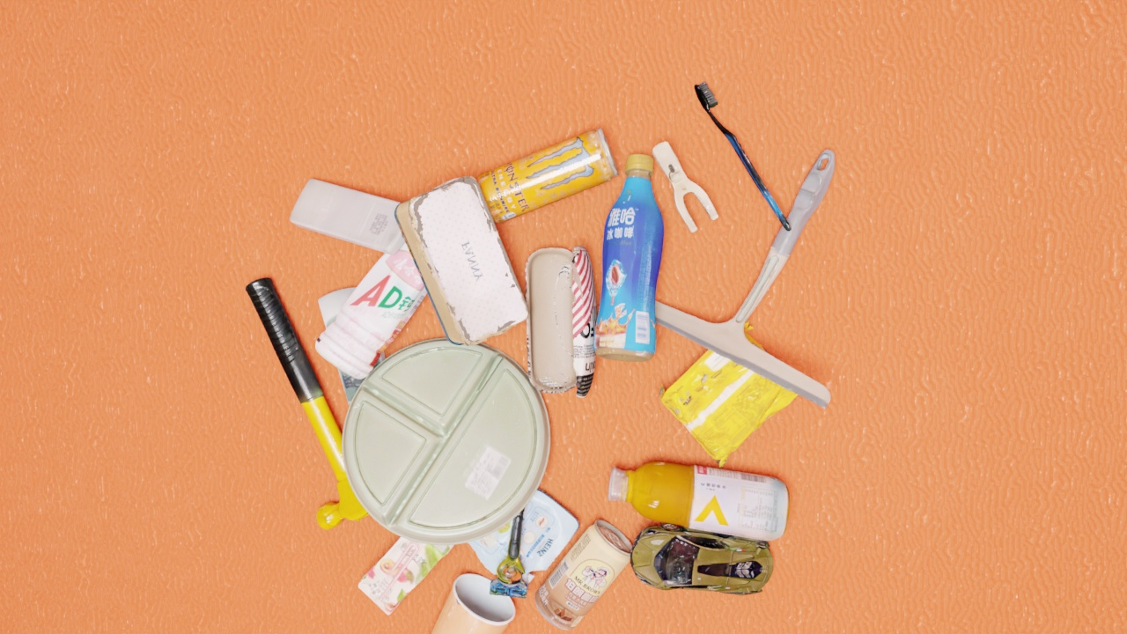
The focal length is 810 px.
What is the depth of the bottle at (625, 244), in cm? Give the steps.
Endpoints: (639, 154), (624, 360)
True size ≈ 21.9 cm
Size in pixels = √((639 − 624)² + (360 − 154)²) = 207 px
Distance from the camera = focal length × true size / size in pixels = 810 × 21.9 / 207 = 85.7 cm
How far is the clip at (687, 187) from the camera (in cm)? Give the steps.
Endpoints: (664, 141), (711, 219)
True size ≈ 9.8 cm
Size in pixels = √((711 − 664)² + (219 − 141)²) = 91 px
Distance from the camera = focal length × true size / size in pixels = 810 × 9.8 / 91 = 87.2 cm
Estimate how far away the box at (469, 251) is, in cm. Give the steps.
Endpoints: (433, 188), (495, 336)
True size ≈ 17.1 cm
Size in pixels = √((495 − 433)² + (336 − 188)²) = 160 px
Distance from the camera = focal length × true size / size in pixels = 810 × 17.1 / 160 = 86.6 cm
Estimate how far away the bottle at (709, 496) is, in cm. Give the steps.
Endpoints: (609, 481), (788, 511)
True size ≈ 19.6 cm
Size in pixels = √((788 − 609)² + (511 − 481)²) = 181 px
Distance from the camera = focal length × true size / size in pixels = 810 × 19.6 / 181 = 87.7 cm
